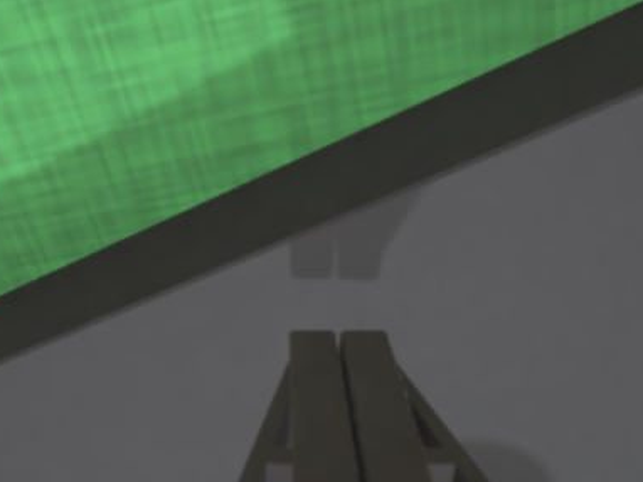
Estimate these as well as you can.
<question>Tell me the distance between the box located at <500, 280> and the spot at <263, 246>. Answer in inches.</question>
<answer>1.8</answer>
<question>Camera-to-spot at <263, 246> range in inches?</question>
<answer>4.0</answer>
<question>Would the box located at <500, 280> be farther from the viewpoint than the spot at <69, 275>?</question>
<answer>nope</answer>
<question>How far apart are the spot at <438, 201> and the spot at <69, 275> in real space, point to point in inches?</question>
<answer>4.1</answer>
